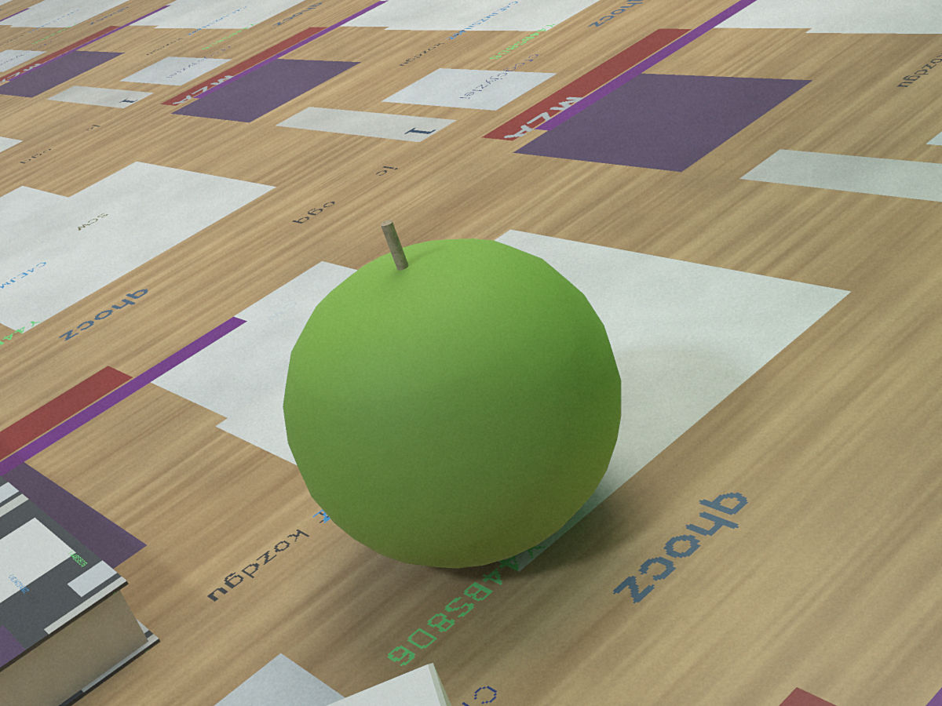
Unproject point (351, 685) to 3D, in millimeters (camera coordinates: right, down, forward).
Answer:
(-24, 67, 266)

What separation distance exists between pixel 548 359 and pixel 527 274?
2.1cm

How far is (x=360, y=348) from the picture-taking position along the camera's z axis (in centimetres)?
25.5

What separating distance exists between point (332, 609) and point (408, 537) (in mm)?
40

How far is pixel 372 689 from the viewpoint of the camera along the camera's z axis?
0.204 metres

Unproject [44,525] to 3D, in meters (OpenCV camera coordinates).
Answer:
(-0.105, 0.042, 0.323)

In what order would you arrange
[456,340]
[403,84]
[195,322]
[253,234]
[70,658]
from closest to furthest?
[456,340]
[70,658]
[195,322]
[253,234]
[403,84]

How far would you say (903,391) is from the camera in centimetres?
29.4

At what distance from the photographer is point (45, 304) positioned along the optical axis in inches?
20.26

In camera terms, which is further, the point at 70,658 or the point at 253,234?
the point at 253,234

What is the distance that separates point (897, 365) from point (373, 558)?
0.420 ft

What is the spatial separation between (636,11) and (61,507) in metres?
0.369

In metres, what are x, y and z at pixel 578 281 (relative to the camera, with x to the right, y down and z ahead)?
(0.032, -0.021, 0.390)

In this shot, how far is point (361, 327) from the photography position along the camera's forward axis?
0.258 metres

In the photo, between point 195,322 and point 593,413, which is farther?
point 195,322

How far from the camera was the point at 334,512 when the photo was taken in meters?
0.268

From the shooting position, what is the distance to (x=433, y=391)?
9.76 inches

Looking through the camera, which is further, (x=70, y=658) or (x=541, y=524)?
(x=70, y=658)

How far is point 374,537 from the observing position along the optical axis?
26.5 centimetres

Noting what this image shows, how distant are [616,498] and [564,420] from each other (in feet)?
0.146

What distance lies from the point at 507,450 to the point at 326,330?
0.045 m

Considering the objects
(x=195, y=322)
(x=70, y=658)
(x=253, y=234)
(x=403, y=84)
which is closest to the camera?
(x=70, y=658)

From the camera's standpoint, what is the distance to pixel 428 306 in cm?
25.5
